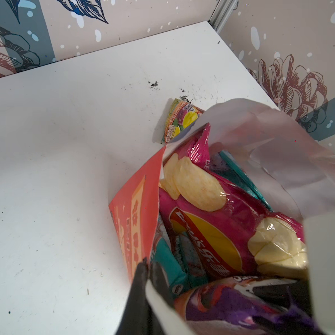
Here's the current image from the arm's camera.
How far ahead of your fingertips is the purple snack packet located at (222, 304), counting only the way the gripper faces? 1.9 centimetres
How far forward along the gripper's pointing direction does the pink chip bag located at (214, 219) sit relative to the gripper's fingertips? 7.8 centimetres
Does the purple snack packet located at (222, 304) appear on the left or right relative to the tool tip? right
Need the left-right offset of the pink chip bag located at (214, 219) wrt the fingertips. right: 6.6 centimetres
